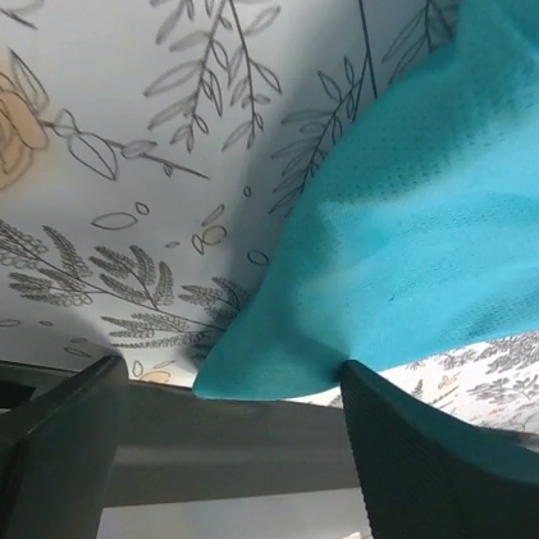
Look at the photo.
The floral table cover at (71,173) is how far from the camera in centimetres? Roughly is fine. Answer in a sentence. That's 9 cm.
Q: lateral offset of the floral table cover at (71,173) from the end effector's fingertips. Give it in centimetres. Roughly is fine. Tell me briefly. Best guess: 3 cm to the left.
